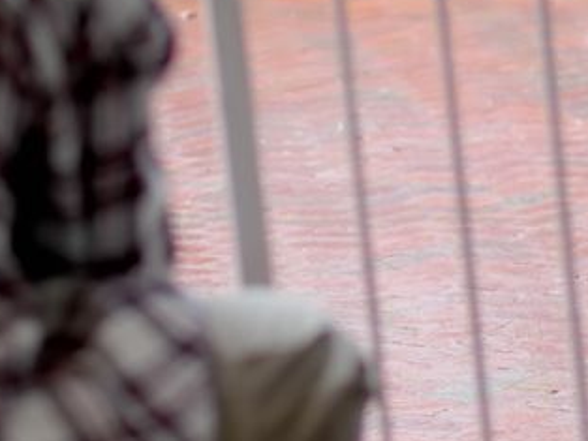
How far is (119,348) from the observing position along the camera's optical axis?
5.27 feet

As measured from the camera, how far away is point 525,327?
6679mm

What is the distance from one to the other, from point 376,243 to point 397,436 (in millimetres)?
2760

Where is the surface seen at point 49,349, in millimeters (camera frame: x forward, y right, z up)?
(1605, -170, -90)

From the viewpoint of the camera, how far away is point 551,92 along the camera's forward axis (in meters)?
2.60

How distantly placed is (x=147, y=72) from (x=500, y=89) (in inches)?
374

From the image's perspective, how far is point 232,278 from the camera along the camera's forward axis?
7.82 m

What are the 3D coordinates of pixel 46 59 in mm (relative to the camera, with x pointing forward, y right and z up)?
(1532, -165, 108)

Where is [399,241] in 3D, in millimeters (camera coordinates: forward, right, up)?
(8065, 369, -72)

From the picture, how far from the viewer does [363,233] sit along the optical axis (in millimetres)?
2417

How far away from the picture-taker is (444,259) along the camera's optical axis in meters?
7.75

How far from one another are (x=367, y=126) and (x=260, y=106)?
1.04 m

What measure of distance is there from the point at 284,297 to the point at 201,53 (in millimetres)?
10744

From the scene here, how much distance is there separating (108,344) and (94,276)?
0.28 ft

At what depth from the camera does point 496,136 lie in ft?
33.2

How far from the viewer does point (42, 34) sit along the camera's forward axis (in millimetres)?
1525

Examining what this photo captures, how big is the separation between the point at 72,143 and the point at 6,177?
61 mm

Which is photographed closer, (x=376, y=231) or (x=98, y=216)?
(x=98, y=216)

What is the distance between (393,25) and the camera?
12.6 metres
